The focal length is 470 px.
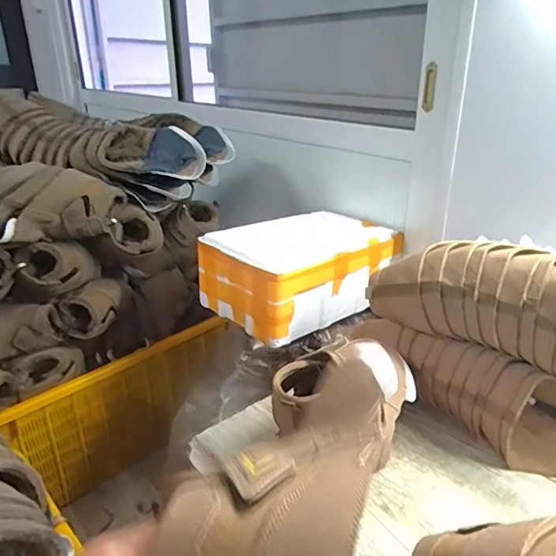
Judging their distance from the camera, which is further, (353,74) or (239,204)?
(353,74)

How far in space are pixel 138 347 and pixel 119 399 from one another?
15.2cm

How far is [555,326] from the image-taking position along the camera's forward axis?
60.5 centimetres

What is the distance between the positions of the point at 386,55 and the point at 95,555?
199.2 cm

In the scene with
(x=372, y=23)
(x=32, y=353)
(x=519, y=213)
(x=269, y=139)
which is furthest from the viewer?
(x=372, y=23)

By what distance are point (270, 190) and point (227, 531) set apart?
138.0 centimetres

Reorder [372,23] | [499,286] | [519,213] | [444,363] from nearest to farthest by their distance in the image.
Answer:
1. [499,286]
2. [444,363]
3. [519,213]
4. [372,23]

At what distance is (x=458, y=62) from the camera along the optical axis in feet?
2.822

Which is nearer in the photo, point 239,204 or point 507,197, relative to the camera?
point 507,197

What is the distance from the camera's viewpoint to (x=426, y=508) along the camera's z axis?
0.629 m

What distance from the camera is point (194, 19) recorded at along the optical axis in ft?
5.946

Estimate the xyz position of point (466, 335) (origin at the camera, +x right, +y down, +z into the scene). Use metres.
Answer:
(0.286, 0.087, 0.702)

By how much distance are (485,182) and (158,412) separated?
106.7cm

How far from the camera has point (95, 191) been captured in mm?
1005

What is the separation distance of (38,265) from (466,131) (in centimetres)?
94.0

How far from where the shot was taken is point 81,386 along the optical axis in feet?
3.836

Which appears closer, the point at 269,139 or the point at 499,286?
the point at 499,286

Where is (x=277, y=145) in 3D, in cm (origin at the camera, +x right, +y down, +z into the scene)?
(0.0, -42.3, 149.5)

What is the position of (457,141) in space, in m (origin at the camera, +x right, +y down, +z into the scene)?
(0.347, -0.264, 0.892)

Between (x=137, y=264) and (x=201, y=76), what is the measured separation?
1.229 meters

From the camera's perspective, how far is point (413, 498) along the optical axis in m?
0.644

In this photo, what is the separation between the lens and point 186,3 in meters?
1.737

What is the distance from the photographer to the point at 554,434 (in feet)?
2.348
